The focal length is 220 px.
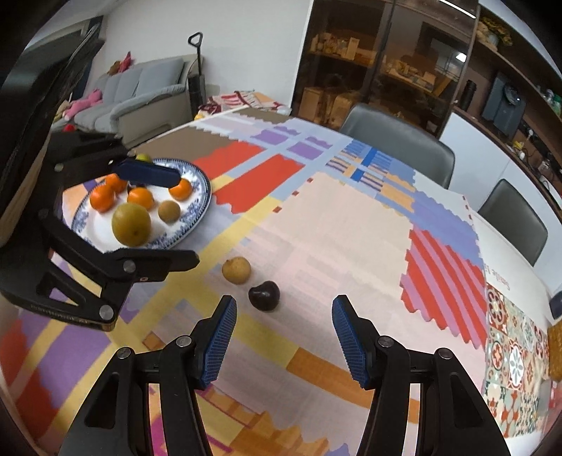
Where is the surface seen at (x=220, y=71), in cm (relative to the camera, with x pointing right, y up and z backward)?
(-56.4, 150.8, -141.9)

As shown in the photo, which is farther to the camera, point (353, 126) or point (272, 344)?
point (353, 126)

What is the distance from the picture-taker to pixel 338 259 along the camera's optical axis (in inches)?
9.80

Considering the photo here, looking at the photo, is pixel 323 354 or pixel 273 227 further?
pixel 273 227

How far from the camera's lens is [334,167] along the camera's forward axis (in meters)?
0.395

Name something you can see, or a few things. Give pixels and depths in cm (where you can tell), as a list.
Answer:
- blue-patterned plate (201, 202): 25.6 cm
- large yellow pear (130, 223): 18.2 cm
- dark plum (264, 294): 18.2 cm
- small brown fruit (169, 211): 22.8 cm
- patchwork tablecloth (351, 223): 29.5 cm
- sofa (141, 94)

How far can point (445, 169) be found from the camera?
484 millimetres

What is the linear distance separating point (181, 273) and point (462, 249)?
1.513 ft

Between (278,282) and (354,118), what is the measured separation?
0.564 meters

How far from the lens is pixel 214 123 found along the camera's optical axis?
1.530ft

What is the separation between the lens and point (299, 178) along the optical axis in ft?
1.135

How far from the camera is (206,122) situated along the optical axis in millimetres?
469

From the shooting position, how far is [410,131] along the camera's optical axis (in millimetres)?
498

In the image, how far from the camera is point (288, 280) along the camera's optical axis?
0.220 m

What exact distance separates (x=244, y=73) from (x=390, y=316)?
75.41 inches

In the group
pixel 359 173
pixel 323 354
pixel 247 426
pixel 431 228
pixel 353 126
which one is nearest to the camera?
pixel 247 426

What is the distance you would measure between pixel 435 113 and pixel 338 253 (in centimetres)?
117.5

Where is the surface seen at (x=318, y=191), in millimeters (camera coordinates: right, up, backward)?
(54, 79, -332)
